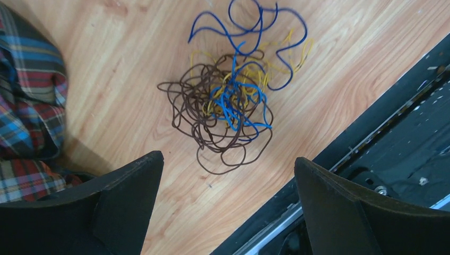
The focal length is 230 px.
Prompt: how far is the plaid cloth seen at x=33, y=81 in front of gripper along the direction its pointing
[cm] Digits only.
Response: 10.7

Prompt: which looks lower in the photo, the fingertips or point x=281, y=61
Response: the fingertips

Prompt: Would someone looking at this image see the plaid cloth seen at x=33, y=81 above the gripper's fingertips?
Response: yes

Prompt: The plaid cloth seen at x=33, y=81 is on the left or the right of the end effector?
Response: left

